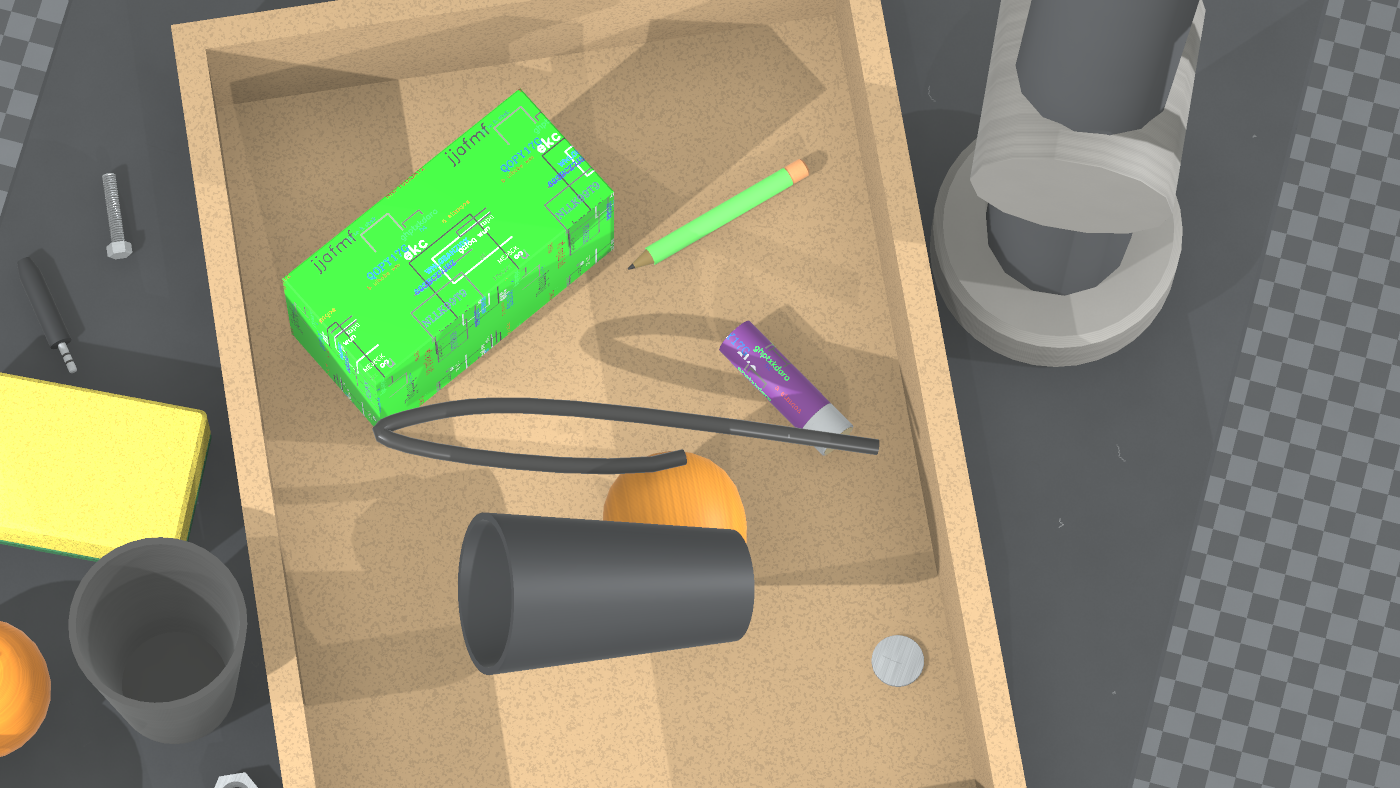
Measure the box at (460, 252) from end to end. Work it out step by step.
True span: about 14.5 cm
Edge pixels: (321, 366), (580, 156)
Span in the image = sqrt((580 - 321)^2 + (366 - 156)^2) = 333 px
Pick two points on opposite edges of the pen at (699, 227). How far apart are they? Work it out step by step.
True span: about 9.0 cm
Edge pixels: (628, 269), (806, 165)
Span in the image = sqrt((806 - 628)^2 + (269 - 165)^2) = 206 px
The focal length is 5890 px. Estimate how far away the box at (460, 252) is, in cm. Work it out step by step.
Depth = focal length * true span / span in the image = 5890 * 14.5 / 333 = 256.5 cm
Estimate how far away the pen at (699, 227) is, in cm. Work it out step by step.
Depth = focal length * true span / span in the image = 5890 * 9.0 / 206 = 257.3 cm
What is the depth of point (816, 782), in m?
2.482
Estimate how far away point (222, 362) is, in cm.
245.8
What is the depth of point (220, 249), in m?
2.473
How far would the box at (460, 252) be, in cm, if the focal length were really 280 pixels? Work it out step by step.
Depth = focal length * true span / span in the image = 280 * 14.5 / 333 = 12.2 cm
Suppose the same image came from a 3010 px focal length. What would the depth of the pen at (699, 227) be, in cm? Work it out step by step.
Depth = focal length * true span / span in the image = 3010 * 9.0 / 206 = 131.5 cm
